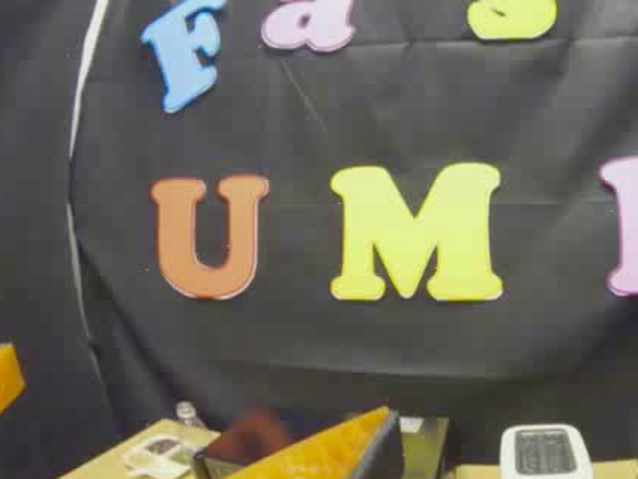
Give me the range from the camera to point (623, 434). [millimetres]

755 mm

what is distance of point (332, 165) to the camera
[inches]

40.0 in

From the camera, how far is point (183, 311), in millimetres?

1140 mm

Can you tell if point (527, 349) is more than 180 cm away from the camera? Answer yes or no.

no

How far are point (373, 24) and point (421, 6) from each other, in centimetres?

11.7 cm

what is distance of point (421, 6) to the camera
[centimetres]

94.5 cm

